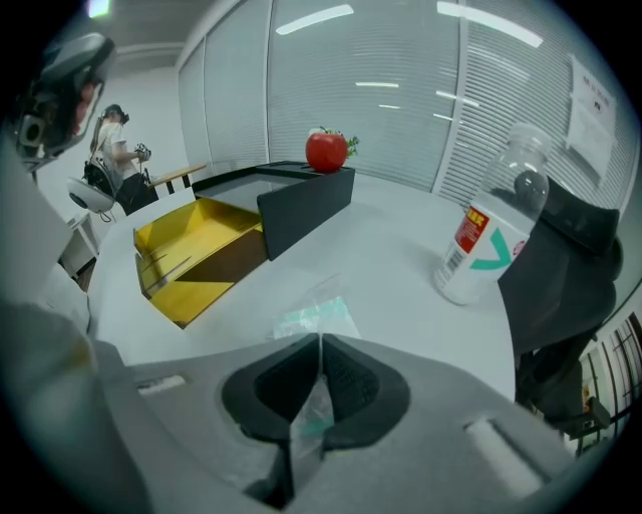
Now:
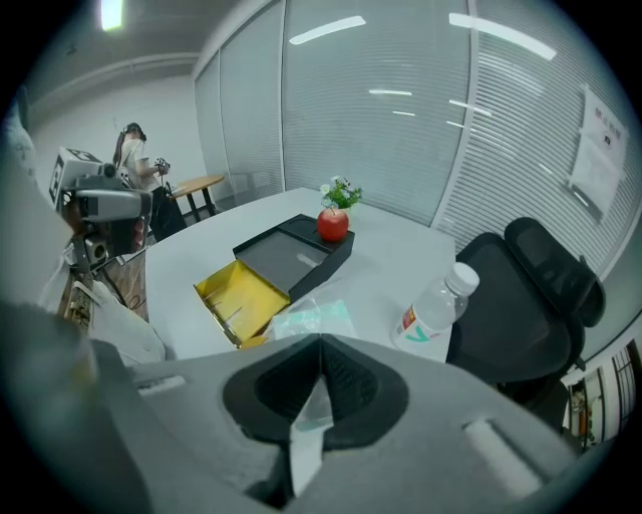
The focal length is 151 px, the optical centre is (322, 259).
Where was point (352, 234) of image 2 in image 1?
[352, 170]
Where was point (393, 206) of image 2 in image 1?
[389, 174]
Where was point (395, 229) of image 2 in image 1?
[396, 190]
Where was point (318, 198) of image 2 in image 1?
hidden
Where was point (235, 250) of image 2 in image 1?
[195, 187]
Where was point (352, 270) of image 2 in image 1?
[355, 215]
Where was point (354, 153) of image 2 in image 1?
[344, 121]
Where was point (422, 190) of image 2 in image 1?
[420, 154]
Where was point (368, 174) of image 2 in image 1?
[360, 141]
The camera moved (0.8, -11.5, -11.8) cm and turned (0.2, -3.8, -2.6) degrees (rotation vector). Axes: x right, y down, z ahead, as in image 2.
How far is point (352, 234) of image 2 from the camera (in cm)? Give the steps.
Same point in image 1: (352, 170)
Lens distortion: too large to triangulate
Depth ≈ 40.1 cm
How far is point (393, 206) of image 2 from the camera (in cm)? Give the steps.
Same point in image 1: (389, 174)
Lens distortion: too large to triangulate
Depth ≈ 76.1 cm
